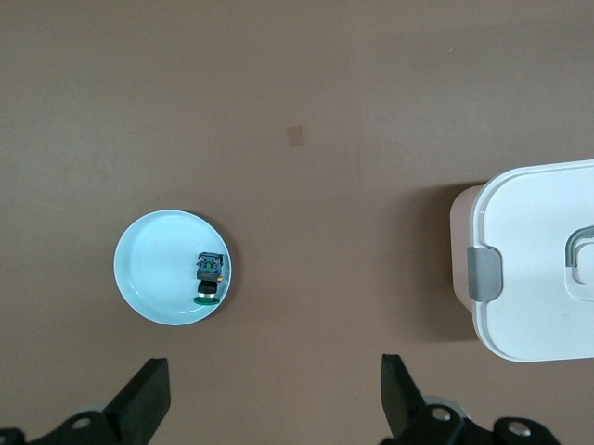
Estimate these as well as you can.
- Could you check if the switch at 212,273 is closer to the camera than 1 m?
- yes
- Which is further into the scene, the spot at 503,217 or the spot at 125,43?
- Of the spot at 503,217 and the spot at 125,43, the more remote from the camera is the spot at 125,43.
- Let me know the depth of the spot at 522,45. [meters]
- Seen from the camera, the spot at 522,45 lies at a depth of 0.533 m.
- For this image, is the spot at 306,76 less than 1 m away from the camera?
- yes
